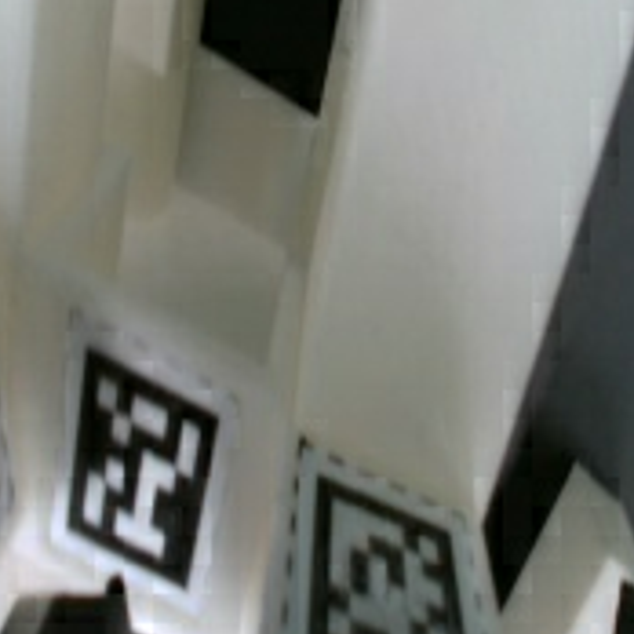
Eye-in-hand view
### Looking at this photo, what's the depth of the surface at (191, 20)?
15.8 cm

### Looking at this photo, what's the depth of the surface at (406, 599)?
7.0 cm

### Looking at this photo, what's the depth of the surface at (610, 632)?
17.6 cm

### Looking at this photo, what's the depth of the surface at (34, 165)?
7.8 cm

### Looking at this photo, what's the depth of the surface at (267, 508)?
8.4 cm

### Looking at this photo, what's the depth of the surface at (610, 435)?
19.5 cm

